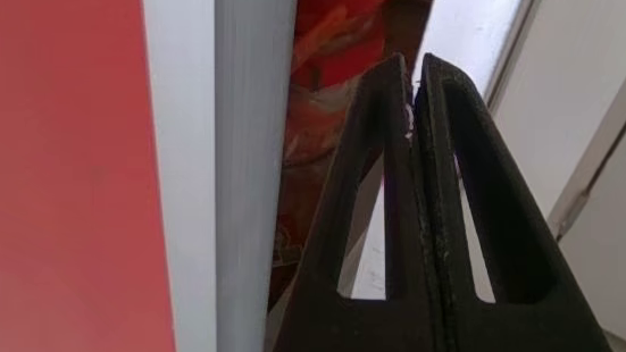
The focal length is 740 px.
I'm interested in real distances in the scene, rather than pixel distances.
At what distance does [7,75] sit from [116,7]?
7.1 centimetres

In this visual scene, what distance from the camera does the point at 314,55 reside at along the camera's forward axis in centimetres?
43.5

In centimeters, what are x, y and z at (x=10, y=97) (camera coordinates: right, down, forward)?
(-10.0, -2.6, 24.7)

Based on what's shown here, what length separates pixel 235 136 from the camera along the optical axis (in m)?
0.22

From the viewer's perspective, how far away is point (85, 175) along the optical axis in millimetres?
255

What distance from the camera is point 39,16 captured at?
0.21 meters

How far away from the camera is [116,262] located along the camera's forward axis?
0.950ft

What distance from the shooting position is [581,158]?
102.9 cm

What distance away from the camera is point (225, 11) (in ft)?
0.58

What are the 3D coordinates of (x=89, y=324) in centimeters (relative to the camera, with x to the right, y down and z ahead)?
(-10.3, 6.7, 35.0)

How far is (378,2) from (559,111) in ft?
2.07

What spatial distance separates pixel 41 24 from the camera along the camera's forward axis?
210mm

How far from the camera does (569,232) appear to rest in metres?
1.19

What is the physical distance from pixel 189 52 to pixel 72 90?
5.8 centimetres

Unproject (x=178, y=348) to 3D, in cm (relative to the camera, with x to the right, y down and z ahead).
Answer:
(-5.5, 7.0, 31.3)

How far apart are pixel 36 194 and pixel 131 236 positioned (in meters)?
0.05
